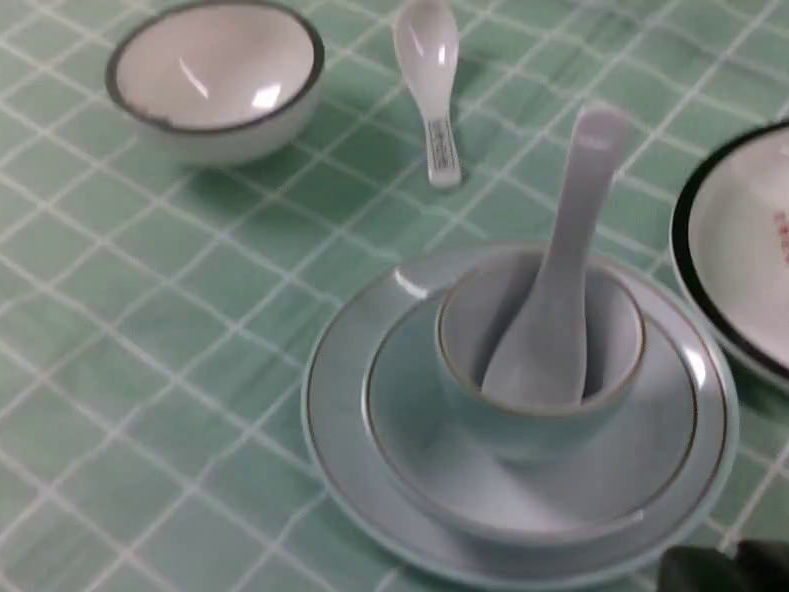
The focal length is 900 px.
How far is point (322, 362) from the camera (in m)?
0.404
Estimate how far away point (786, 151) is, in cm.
46.5
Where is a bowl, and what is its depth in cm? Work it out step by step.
Pixel: (212, 76)
Opposite edges: (106, 83), (319, 83)
Span in the image = 319 - 106 = 213 px
Real span ≈ 11.1 cm
Depth = focal length * real span / span in the image = 900 * 11.1 / 213 = 46.9 cm
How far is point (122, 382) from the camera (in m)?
0.426
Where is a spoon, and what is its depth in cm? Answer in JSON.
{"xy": [425, 33], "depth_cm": 53.2}
